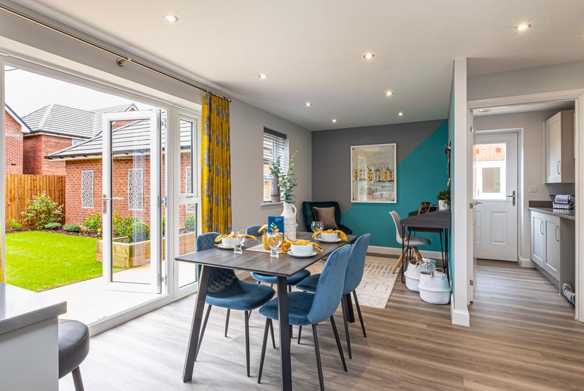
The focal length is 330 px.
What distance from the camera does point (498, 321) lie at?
319 centimetres

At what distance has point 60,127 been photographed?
22.8ft

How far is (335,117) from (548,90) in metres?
2.89

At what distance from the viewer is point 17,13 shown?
193 centimetres

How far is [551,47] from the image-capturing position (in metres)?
2.90

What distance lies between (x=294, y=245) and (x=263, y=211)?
270 centimetres

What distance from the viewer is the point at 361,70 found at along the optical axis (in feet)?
11.1

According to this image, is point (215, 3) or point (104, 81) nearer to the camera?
point (215, 3)

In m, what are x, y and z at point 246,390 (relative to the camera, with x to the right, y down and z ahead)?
(-0.28, 1.21, 2.04)

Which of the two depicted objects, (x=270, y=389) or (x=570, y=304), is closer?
(x=270, y=389)

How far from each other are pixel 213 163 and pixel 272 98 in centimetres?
130

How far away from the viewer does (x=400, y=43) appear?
2.77 m

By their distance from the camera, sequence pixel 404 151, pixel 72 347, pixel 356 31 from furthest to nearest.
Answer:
pixel 404 151
pixel 356 31
pixel 72 347

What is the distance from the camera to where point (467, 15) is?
7.69ft

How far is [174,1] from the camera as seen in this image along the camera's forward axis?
206 cm

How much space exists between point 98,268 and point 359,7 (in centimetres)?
537

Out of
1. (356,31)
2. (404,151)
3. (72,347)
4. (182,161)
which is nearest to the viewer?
(72,347)

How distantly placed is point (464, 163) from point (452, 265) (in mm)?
1084

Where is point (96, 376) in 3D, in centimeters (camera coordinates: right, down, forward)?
(-131, 120, 215)

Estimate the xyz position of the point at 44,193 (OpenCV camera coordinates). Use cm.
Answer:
(-493, -4, 627)

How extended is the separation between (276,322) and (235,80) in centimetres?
260

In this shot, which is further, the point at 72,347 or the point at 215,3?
the point at 215,3

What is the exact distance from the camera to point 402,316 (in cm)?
325
